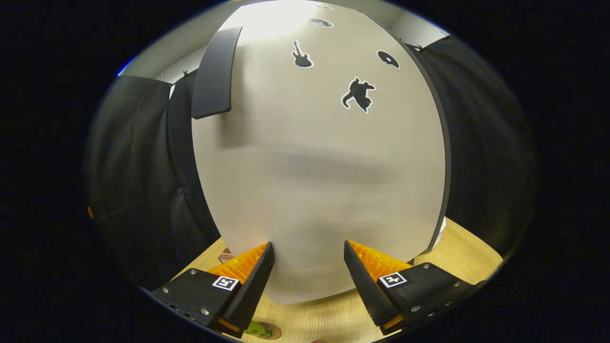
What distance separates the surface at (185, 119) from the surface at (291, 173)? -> 42.5 in
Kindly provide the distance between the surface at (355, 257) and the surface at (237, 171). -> 5.3 in
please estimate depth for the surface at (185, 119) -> 28.5 in
